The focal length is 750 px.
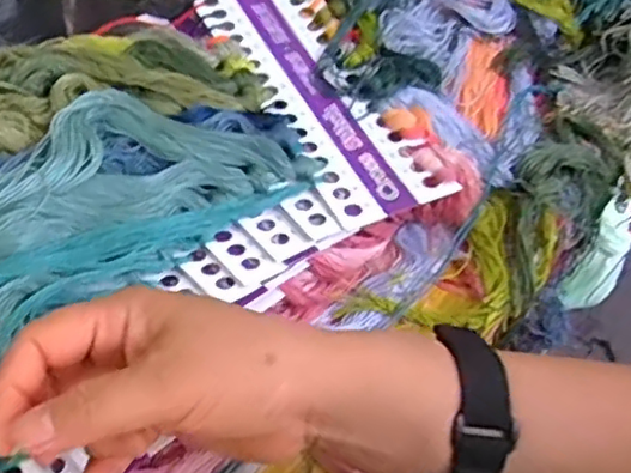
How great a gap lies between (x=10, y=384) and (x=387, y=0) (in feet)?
1.254

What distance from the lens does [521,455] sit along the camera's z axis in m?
0.326

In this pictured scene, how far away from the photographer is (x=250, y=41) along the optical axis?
52.2cm

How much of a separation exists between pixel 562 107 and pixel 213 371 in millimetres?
416

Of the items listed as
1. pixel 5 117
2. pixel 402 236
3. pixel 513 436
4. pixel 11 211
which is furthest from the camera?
pixel 402 236

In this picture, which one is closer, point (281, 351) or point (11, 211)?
point (281, 351)

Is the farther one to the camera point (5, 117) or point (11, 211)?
point (5, 117)

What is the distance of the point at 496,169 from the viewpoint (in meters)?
0.517

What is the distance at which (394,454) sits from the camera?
0.318m

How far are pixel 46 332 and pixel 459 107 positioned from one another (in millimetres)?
340

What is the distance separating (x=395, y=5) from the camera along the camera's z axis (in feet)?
1.763

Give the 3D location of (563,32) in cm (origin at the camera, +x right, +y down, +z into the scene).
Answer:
(18.8, -15.8, 60.9)

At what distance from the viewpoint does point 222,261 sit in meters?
0.430

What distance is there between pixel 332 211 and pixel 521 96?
18.5 cm

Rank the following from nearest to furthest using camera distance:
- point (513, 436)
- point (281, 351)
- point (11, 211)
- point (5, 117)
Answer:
point (281, 351) < point (513, 436) < point (11, 211) < point (5, 117)

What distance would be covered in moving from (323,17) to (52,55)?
194 millimetres

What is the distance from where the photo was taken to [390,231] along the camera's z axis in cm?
49.3

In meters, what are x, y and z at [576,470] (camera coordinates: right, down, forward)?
(0.105, 0.096, 0.327)

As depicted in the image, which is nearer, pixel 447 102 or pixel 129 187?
pixel 129 187

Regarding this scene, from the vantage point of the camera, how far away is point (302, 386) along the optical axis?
295mm

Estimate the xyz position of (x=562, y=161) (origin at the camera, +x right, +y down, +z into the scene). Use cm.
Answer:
(16.6, -5.2, 54.2)

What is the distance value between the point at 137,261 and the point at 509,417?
0.210 metres

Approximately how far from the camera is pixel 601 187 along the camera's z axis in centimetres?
55.8
